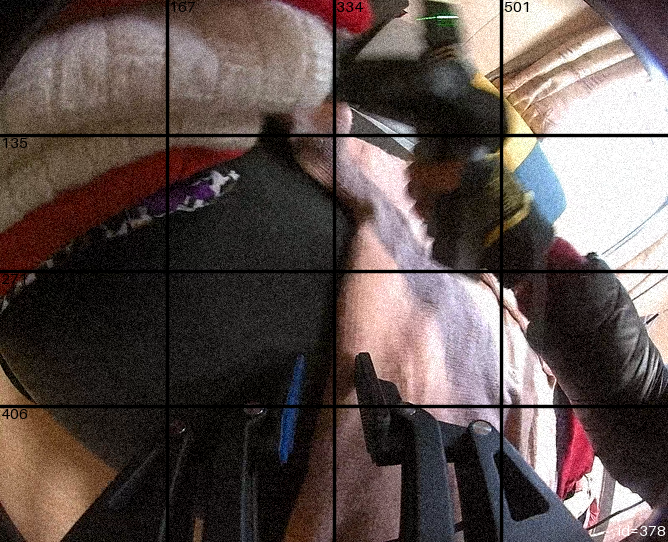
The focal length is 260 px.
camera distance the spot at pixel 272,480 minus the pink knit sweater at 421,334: -77 mm
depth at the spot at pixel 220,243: 130 mm
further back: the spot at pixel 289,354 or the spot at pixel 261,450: the spot at pixel 289,354
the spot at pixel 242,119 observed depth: 73 mm
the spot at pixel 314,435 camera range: 108 mm
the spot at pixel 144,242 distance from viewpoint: 104 mm
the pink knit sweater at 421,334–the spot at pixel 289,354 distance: 94 mm
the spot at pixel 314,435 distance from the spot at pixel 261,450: 52 mm
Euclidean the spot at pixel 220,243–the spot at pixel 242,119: 73 mm
